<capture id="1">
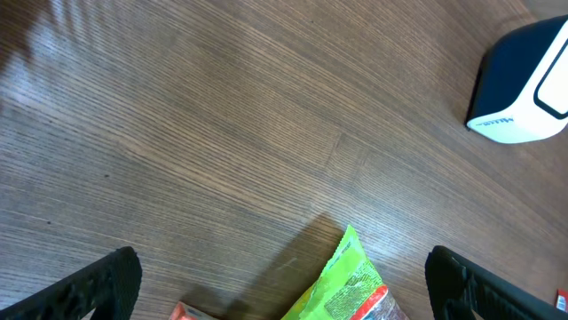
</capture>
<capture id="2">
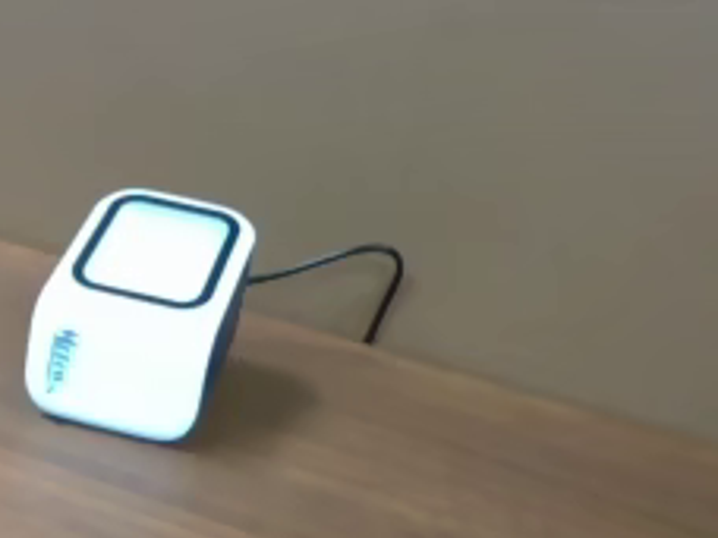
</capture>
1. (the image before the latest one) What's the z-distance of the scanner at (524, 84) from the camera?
Depth: 11.2 inches.
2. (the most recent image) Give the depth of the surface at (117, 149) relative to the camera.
Looks like 26.4 inches.
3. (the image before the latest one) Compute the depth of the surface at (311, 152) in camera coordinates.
10.5 inches.
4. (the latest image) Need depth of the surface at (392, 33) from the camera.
23.7 inches, roughly.
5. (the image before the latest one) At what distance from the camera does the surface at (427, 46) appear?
Its depth is about 12.4 inches.
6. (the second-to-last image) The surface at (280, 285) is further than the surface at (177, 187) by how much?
by 1.5 inches
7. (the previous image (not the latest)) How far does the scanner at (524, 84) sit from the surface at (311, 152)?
Close to 8.9 inches.
